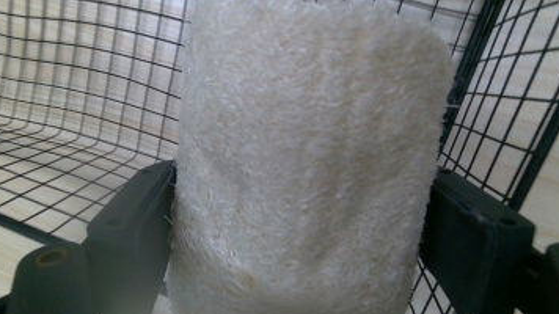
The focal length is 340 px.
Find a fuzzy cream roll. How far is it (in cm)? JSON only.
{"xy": [305, 178], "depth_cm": 6.4}
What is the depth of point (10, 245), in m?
0.246
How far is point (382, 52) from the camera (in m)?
0.059
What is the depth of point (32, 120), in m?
0.217
